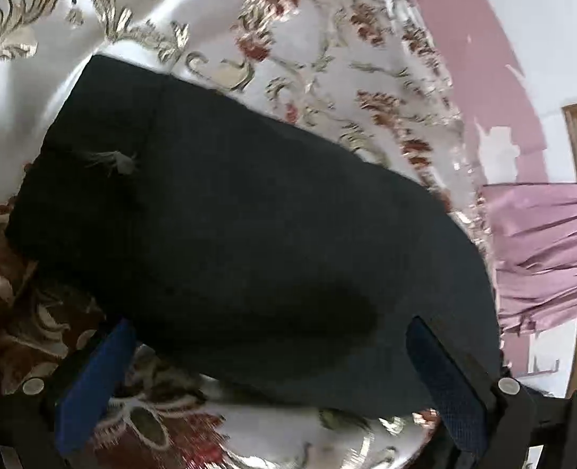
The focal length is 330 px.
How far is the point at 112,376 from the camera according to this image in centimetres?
8.5

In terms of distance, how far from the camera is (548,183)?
0.91 metres

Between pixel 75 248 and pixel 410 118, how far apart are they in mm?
411

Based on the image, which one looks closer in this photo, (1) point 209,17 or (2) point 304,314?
(2) point 304,314

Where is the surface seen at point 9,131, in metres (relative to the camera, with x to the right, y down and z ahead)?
(-0.101, -0.037, 0.083)

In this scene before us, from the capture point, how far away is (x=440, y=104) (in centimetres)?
71.7

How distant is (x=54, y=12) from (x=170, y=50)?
6.6cm

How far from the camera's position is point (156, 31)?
13.4cm

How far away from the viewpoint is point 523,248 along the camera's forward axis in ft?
3.33

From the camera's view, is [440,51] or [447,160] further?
[440,51]

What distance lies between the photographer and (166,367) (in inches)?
4.45

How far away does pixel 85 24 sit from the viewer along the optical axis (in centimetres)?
10.5

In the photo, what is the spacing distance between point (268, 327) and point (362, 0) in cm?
63.4

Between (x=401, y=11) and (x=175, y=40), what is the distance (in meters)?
0.84

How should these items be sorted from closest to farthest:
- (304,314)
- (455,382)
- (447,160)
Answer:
(455,382) < (304,314) < (447,160)

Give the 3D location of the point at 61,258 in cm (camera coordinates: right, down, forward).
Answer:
(-7.3, 0.8, 8.7)

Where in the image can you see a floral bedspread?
[11, 14]

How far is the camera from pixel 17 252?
3.22 inches
